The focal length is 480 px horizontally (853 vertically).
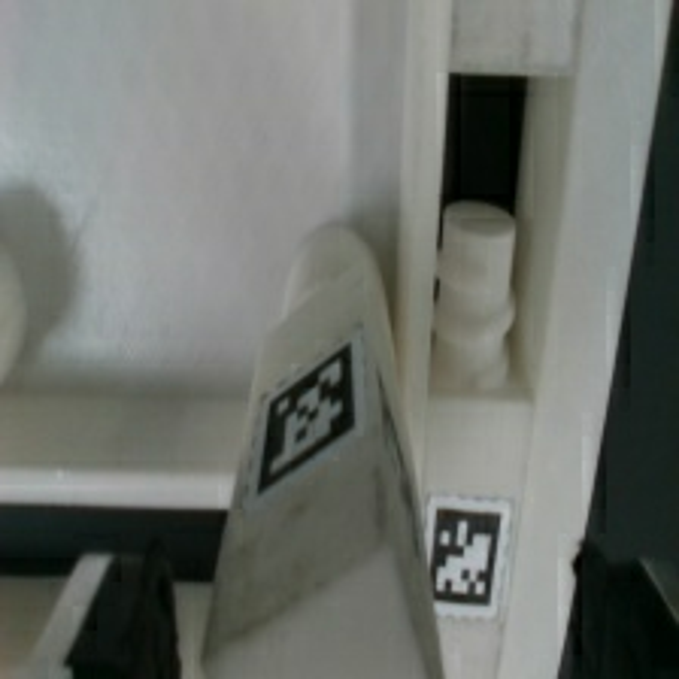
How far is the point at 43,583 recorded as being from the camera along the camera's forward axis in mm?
178

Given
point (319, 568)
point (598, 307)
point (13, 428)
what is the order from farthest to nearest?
point (13, 428) → point (598, 307) → point (319, 568)

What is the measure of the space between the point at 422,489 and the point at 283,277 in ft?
0.184

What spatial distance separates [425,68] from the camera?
0.110 m

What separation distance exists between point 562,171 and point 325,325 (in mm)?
63

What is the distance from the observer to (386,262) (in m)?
0.149

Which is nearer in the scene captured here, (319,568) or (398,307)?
(319,568)

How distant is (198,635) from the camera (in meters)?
0.167

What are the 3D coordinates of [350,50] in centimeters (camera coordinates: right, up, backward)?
(0.2, 4.5, -13.4)

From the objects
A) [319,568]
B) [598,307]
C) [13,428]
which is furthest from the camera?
[13,428]

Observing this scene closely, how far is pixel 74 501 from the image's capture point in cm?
14.1

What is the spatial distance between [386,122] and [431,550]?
0.240ft

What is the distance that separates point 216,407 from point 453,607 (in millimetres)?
84

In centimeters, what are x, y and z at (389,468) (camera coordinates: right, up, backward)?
(0.8, -1.3, -8.1)

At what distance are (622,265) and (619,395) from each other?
5.6 cm

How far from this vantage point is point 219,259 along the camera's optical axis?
14.8cm

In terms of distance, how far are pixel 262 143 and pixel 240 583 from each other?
8.3 cm

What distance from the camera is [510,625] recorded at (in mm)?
151

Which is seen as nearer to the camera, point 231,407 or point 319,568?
point 319,568

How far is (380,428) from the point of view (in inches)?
3.25

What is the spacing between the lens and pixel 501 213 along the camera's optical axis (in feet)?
0.456

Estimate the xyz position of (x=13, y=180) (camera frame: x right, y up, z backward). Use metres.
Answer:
(-0.097, 0.025, -0.141)

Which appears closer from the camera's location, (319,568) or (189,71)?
(319,568)
